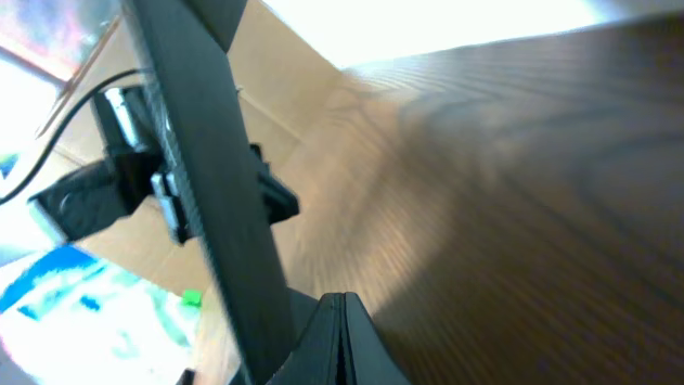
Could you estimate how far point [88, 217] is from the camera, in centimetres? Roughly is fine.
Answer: 32 cm.
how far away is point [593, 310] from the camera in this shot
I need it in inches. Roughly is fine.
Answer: 7 in.
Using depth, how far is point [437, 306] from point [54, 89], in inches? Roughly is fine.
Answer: 41 in.
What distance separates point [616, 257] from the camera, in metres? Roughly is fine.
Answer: 0.17 m.
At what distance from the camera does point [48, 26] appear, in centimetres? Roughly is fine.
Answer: 81 cm.
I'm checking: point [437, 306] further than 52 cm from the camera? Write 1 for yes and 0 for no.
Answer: 0
